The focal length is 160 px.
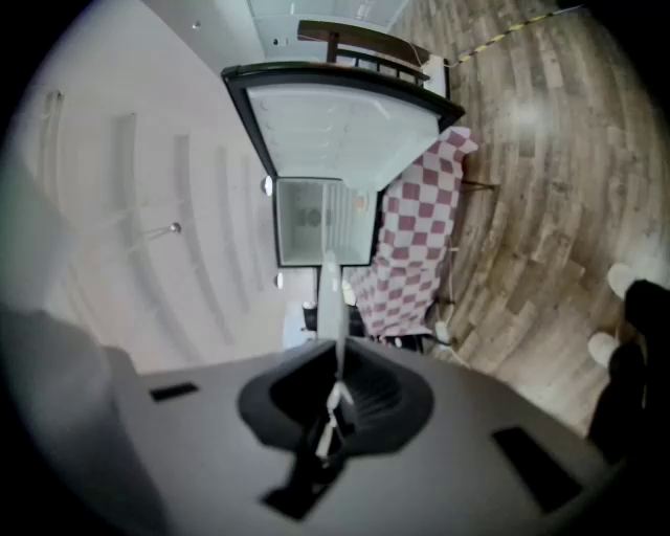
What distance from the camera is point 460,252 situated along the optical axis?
0.98 metres

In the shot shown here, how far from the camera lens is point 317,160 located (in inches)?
16.87

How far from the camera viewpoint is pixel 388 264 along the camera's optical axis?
669mm

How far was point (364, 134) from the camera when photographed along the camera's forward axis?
0.31 metres

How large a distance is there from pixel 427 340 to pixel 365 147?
153.7 cm

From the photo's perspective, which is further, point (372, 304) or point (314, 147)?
point (372, 304)

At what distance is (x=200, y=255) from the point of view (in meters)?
2.75

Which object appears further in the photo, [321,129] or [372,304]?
[372,304]

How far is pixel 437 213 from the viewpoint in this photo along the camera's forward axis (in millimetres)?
600

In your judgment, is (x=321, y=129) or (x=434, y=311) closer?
(x=321, y=129)

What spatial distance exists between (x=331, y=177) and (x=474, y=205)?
995 millimetres

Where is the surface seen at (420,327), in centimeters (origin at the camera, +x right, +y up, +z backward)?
(52.6, -40.3, -90.3)

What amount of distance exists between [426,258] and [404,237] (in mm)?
167

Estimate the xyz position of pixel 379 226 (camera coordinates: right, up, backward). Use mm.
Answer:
(190, 172, -699)

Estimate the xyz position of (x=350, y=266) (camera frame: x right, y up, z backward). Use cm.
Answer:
(5.9, -1.1, -75.4)

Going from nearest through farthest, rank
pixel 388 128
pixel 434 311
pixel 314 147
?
pixel 388 128
pixel 314 147
pixel 434 311

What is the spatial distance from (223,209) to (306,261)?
344.0 centimetres

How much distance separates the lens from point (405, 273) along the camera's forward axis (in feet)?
2.31

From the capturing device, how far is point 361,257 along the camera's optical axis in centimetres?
78.1

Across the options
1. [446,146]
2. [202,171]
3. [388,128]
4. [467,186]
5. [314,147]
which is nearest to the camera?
[388,128]

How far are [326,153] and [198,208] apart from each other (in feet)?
11.90

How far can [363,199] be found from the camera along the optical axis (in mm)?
726

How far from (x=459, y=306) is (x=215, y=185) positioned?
4.38m
